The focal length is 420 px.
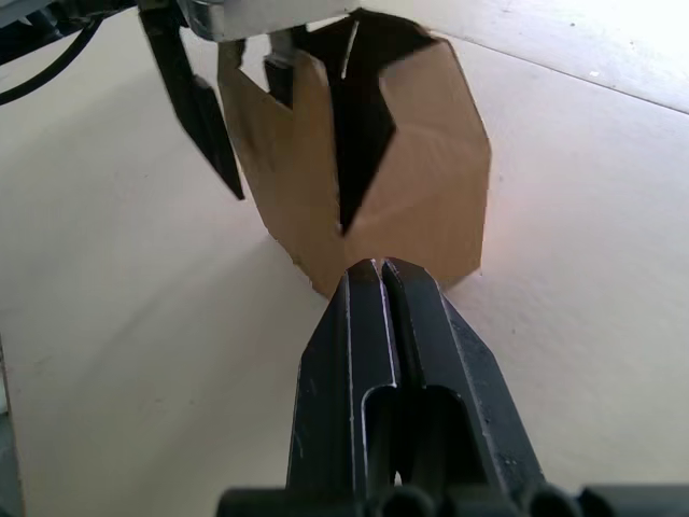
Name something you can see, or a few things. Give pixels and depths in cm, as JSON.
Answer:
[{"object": "box", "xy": [419, 183], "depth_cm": 13.5}]

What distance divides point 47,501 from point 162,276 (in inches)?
4.46

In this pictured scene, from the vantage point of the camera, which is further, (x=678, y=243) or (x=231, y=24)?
(x=678, y=243)

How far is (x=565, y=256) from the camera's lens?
182mm

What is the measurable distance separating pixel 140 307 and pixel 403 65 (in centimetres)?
18.6

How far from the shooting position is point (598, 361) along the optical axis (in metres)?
0.153

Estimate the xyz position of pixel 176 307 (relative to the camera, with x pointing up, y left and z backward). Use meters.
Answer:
(-0.028, 0.089, -0.222)

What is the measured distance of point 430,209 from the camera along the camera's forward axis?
14.3cm

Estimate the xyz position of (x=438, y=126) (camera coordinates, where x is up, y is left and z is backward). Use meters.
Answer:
(0.040, -0.029, -0.130)

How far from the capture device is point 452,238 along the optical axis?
0.531ft

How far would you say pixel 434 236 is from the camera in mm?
155

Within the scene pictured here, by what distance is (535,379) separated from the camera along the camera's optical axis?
15.4cm

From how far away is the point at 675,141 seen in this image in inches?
8.10

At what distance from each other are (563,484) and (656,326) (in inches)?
2.71

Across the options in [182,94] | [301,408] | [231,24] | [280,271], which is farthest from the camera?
[280,271]

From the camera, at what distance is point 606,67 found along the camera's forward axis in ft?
0.840

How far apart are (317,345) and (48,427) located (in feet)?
0.646

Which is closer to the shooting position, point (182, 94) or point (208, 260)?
point (182, 94)
